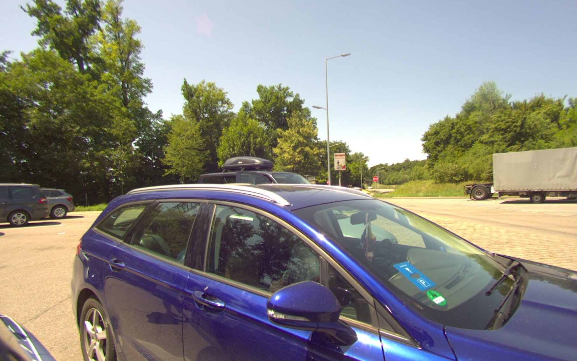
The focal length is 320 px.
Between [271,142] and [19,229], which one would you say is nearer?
[19,229]

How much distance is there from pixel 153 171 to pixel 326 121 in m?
22.0

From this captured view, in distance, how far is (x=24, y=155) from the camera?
23.8 m

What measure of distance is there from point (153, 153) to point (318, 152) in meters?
22.6

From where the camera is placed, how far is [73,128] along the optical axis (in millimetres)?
24350

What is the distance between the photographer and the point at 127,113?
34227 millimetres

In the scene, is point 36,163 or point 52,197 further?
point 36,163

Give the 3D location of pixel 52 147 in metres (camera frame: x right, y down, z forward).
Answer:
(-18.38, -2.49, 24.19)

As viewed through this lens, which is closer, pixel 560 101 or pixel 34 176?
pixel 34 176

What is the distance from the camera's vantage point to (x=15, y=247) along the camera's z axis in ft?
26.3

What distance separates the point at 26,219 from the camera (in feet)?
41.2

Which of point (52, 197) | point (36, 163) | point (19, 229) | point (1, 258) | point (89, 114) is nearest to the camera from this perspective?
point (1, 258)

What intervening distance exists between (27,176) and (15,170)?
2919 millimetres

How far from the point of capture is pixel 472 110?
49760 millimetres

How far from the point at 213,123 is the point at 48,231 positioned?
120 ft

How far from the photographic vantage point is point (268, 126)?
239ft

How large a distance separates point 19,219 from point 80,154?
13.8m

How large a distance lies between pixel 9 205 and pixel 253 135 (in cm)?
2522

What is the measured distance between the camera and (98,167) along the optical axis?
89.7 ft

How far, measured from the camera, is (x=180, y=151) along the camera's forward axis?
104ft

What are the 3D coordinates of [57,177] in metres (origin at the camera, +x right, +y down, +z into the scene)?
(-19.27, -0.23, 25.95)

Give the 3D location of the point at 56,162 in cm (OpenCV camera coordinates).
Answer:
(-1786, -136, 2397)

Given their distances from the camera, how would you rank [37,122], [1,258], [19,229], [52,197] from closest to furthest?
[1,258], [19,229], [52,197], [37,122]
